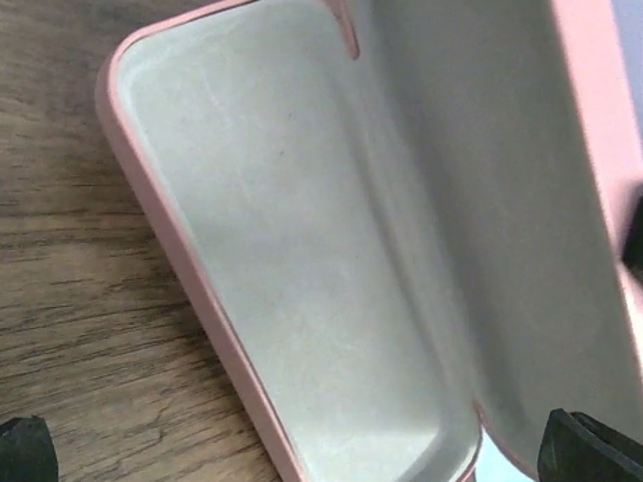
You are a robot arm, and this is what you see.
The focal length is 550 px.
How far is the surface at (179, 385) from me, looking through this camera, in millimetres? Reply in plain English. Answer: The surface at (179, 385) has a depth from the camera of 144 millimetres.
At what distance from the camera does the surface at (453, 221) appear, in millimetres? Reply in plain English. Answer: The z-distance from the camera to the surface at (453, 221) is 153 millimetres.
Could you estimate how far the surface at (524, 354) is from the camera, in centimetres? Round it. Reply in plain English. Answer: In camera coordinates, the surface at (524, 354) has a depth of 15 centimetres.
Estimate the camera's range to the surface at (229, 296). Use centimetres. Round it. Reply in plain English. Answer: The surface at (229, 296) sits 15 centimetres from the camera.
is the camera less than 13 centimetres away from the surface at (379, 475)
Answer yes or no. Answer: No.
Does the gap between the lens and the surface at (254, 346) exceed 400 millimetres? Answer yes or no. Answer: No.
